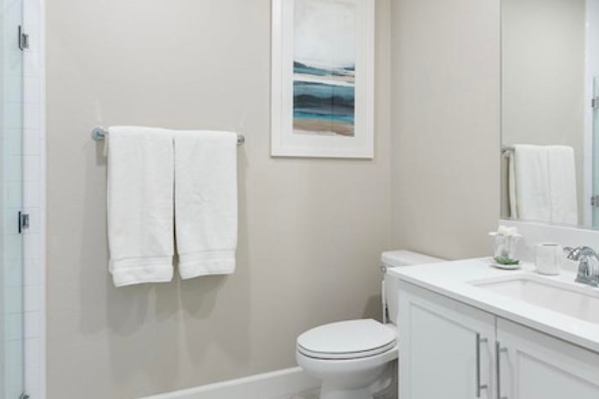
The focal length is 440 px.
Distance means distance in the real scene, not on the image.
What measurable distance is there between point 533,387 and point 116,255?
5.16 feet

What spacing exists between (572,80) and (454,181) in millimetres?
671

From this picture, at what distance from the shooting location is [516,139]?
67.0 inches

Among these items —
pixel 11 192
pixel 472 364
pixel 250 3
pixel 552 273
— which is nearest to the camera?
pixel 472 364

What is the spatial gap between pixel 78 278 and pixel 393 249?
5.16ft

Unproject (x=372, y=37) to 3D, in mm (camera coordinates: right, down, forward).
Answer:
(413, -910, 2403)

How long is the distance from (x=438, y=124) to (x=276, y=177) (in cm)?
84

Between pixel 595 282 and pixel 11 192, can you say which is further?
pixel 11 192

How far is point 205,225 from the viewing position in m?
2.06

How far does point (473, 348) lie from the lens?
122 centimetres

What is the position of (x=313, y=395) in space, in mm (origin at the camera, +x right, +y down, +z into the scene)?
(75, 985, 2333)

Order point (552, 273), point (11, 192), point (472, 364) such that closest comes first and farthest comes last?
point (472, 364) → point (552, 273) → point (11, 192)

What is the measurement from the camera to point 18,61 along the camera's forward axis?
180cm

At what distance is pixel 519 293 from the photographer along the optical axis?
1.49 m

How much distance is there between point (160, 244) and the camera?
1963 millimetres

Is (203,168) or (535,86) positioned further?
(203,168)

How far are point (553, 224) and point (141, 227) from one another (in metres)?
1.64

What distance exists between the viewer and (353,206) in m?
2.45

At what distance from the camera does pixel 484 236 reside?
1.86 meters

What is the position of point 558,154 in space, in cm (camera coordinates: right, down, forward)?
(94, -17, 156)

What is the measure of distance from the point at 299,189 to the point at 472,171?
866mm

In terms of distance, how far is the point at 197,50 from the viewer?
2.09 metres

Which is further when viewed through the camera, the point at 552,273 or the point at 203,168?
the point at 203,168
